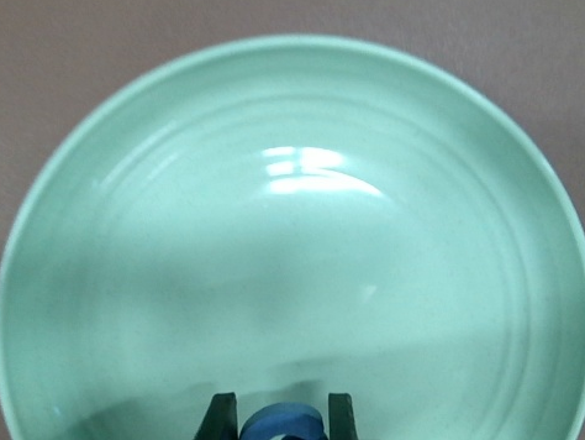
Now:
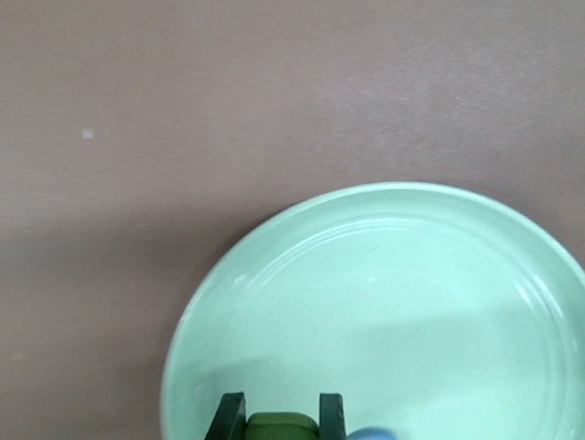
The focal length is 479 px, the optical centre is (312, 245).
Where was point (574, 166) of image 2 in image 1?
[519, 30]
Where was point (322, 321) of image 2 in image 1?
[213, 244]
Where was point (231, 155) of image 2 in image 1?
[82, 35]
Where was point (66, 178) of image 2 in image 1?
out of view
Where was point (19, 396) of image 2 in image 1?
out of view
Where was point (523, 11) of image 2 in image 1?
out of view
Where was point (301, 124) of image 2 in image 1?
out of view
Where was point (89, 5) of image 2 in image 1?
out of view
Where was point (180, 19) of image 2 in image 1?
out of view
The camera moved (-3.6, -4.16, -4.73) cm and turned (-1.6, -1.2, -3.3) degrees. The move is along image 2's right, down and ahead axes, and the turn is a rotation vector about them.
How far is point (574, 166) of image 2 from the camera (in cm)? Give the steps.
Match in image 1: (519, 30)
Lens distortion: small
With the camera's turn undone = (519, 30) rotated by (1.6, 1.2, 3.3) degrees = (547, 24)
Parallax in y = 24 - 166 = -142 px
Pixels from centre = 24 - 245 = -221 px
Depth = (focal length * move down - pixels from centre * move ahead) / parallax = (479 * (-4.16) - (-221) * (-4.73)) / (-142) = (-1992.64 - 1045.33) / (-142) = -3037.97 / (-142) = 21.4 cm
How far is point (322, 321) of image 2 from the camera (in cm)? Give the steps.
Match in image 1: (213, 244)
Lens distortion: small
With the camera's turn undone = (213, 244) rotated by (1.6, 1.2, 3.3) degrees = (224, 225)
Parallax in x = 224 - 322 = -98 px
Pixels from centre = 224 - 312 = -88 px
Depth = (focal length * move right - pixels from centre * move ahead) / parallax = (479 * (-3.6) - (-88) * (-4.73)) / (-98) = (-1724.4 - 416.24) / (-98) = -2140.64 / (-98) = 21.8 cm
